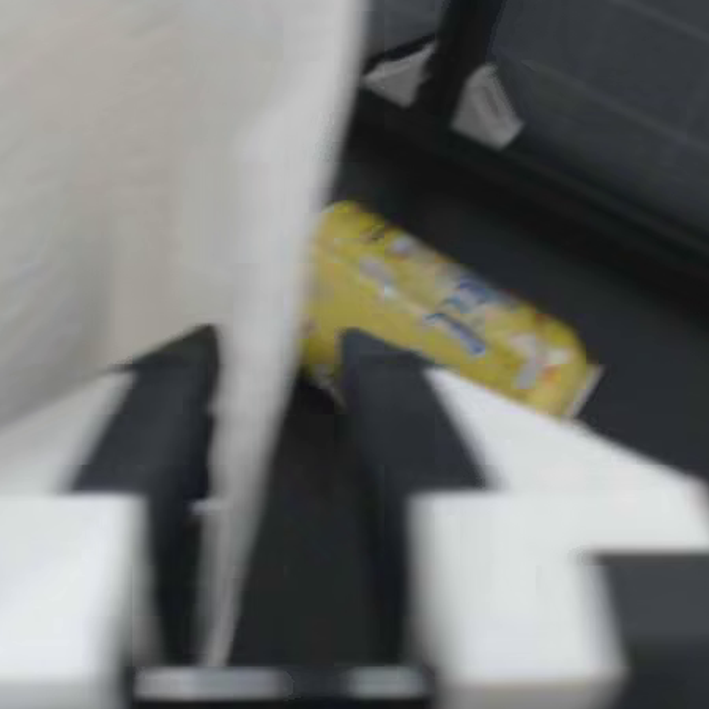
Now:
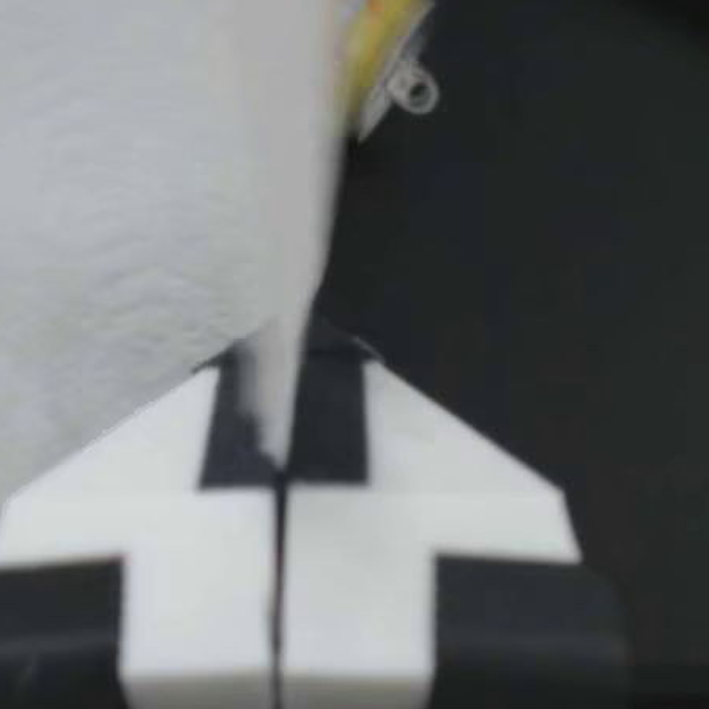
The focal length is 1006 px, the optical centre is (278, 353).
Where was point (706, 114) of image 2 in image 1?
out of view
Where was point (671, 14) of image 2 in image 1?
out of view
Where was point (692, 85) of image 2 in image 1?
out of view
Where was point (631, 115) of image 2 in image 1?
out of view
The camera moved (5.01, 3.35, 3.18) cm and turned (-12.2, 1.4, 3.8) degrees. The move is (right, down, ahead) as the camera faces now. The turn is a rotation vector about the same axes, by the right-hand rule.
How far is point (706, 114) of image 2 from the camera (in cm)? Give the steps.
In image 1: out of view, so can't triangulate
Estimated depth ≈ 39.7 cm
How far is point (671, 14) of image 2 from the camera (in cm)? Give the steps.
In image 1: out of view, so can't triangulate
Estimated depth ≈ 42.4 cm
